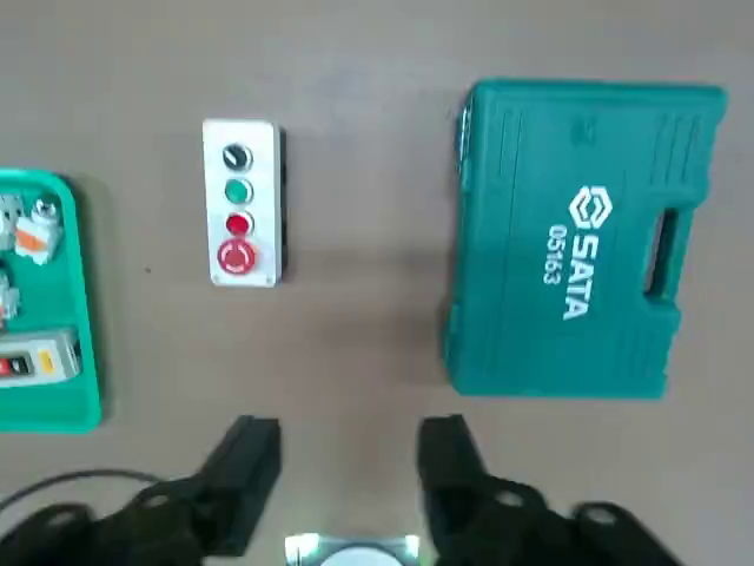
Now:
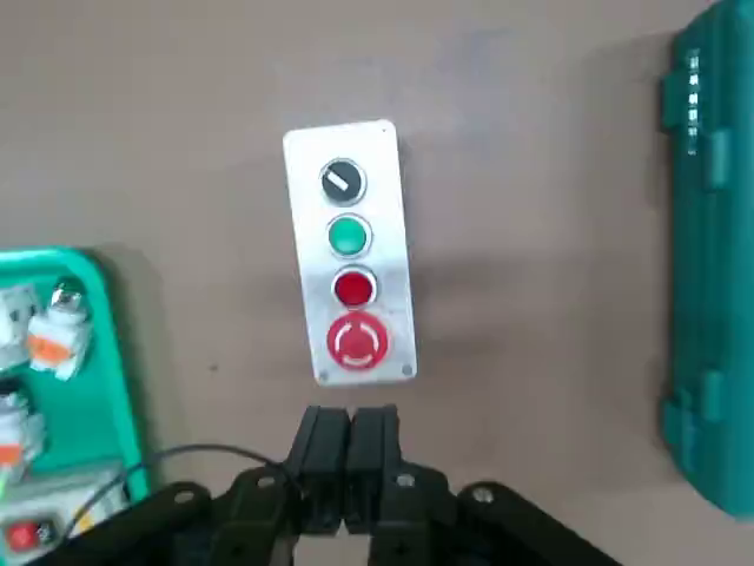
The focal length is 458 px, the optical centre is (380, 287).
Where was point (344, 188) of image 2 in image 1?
[234, 162]
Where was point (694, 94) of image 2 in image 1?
[463, 134]
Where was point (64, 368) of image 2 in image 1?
[39, 256]
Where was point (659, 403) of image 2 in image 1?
[442, 329]
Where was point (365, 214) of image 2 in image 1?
[249, 179]
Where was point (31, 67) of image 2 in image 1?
[31, 39]
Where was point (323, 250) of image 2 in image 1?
[221, 198]
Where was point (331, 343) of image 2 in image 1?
[219, 256]
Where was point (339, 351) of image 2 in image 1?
[224, 262]
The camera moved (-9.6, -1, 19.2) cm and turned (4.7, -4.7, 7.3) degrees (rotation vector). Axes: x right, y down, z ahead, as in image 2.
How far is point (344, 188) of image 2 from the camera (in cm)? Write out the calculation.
In image 1: (234, 162)
Lens distortion: small
Without the rotation = (234, 162) rotated by (-4.7, 4.7, -7.3) degrees = (265, 220)
Shift in x = 265 − 344 = -79 px
Pixels from centre = 265 − 380 = -115 px
Depth = (focal length × move right − pixels from centre × move ahead) ÷ shift = (458 × (-9.6) − (-115) × 19.2) ÷ (-79) = (-4396.8 − (-2208)) ÷ (-79) = -2188.8 ÷ (-79) = 27.7 cm
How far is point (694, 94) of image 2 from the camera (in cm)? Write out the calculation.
In image 1: (463, 134)
Lens distortion: small
Without the rotation = (463, 134) rotated by (-4.7, 4.7, -7.3) degrees = (482, 161)
Shift in x = 482 − 694 = -212 px
Pixels from centre = 482 − 380 = 102 px
Depth = (focal length × move right − pixels from centre × move ahead) ÷ shift = (458 × (-9.6) − 102 × 19.2) ÷ (-212) = (-4396.8 − 1958.4) ÷ (-212) = -6355.2 ÷ (-212) = 30.0 cm
